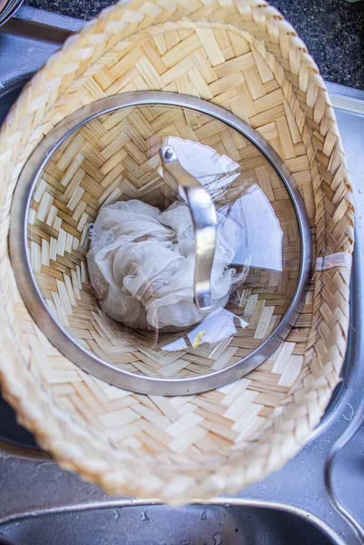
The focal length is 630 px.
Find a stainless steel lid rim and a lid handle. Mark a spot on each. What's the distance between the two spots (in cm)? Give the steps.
Stainless steel lid rim: pixel (40, 302), depth ~ 44.9 cm
Lid handle: pixel (200, 225), depth ~ 41.0 cm
Gap in the image plane ~ 12.5 cm
Depth gap = 44.9 - 41.0 = 3.9 cm
Straight-line distance = sqrt(gap in the image plane**2 + depth gap**2) = sqrt(12.5**2 + 3.9**2) = 13.1 cm
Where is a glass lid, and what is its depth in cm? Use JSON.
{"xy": [161, 242], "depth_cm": 54.2}
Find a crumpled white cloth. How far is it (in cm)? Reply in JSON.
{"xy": [155, 265], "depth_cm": 52.4}
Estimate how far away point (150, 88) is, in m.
0.496
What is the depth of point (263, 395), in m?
0.468
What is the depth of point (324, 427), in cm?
58.2
